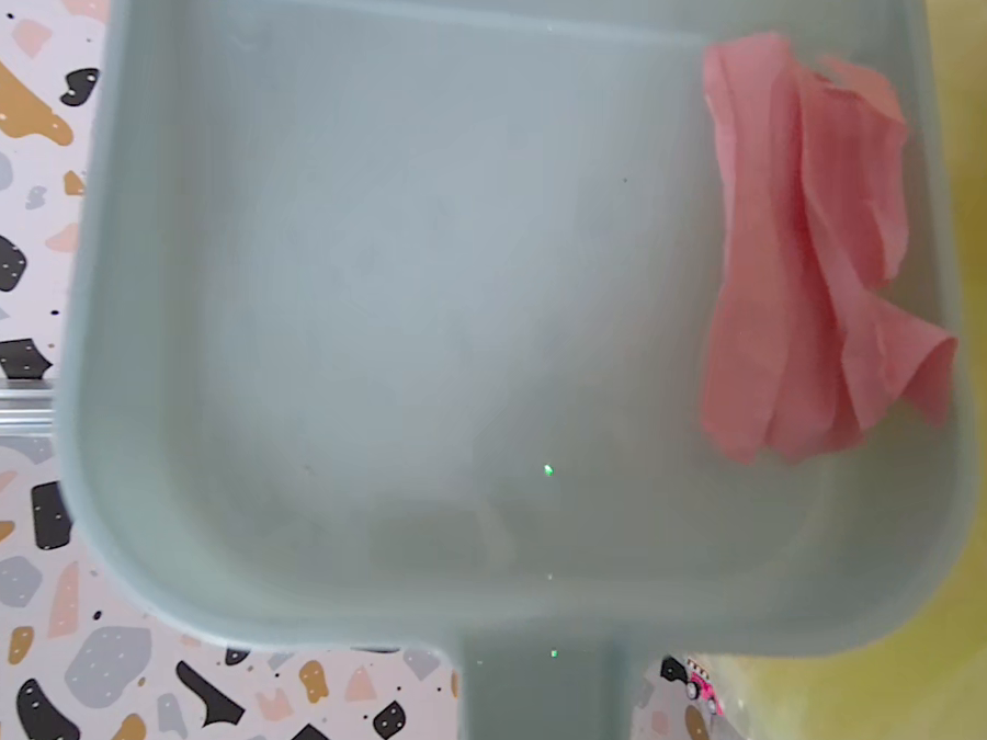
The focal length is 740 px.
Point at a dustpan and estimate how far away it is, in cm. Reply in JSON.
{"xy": [407, 220], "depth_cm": 11.9}
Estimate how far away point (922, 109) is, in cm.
11.7
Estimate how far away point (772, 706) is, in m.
0.14
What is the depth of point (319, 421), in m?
0.11
